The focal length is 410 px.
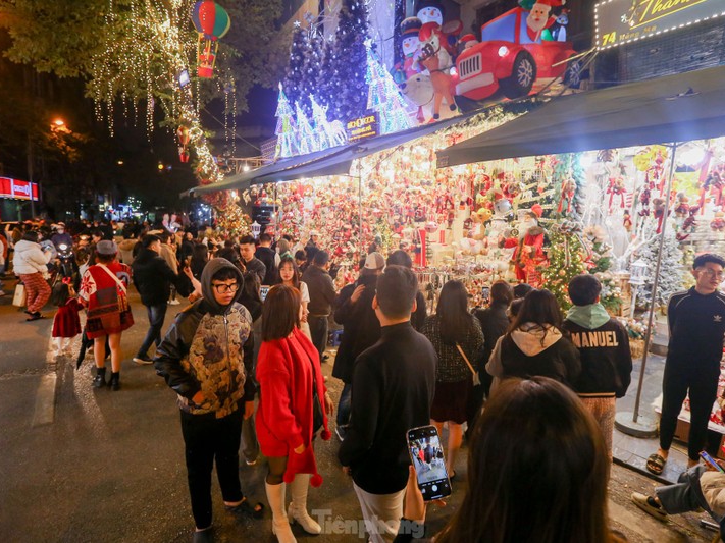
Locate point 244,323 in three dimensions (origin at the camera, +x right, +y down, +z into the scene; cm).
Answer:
(-85, 37, 296)

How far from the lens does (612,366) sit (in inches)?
115

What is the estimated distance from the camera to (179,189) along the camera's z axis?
3786 cm

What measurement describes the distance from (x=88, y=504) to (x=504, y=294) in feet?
12.6

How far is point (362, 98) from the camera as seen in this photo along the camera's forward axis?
1190 centimetres

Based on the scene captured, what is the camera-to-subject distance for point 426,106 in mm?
9317

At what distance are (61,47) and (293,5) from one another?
1070cm

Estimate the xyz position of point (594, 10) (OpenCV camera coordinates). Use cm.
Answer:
(354, -397, 623)

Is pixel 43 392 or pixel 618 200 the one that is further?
pixel 618 200

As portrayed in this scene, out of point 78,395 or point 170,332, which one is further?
point 78,395

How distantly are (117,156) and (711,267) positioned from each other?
40686 mm

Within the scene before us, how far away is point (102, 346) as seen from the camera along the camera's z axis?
17.5 feet

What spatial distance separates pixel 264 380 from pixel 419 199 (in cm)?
642

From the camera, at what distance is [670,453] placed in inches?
152

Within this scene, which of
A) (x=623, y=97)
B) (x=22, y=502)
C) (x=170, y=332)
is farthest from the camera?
(x=623, y=97)

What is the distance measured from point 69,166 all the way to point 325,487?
33010 millimetres

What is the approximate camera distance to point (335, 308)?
4.37 metres

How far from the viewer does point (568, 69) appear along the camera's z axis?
6.68 metres

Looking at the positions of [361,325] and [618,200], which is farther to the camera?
[618,200]

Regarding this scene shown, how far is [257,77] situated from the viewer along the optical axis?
701 inches

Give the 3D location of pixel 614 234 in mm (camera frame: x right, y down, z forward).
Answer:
(4439, -646, 7206)

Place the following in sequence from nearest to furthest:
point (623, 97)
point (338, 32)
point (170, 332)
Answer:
point (170, 332) → point (623, 97) → point (338, 32)

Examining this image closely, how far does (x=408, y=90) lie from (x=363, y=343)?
7.69m
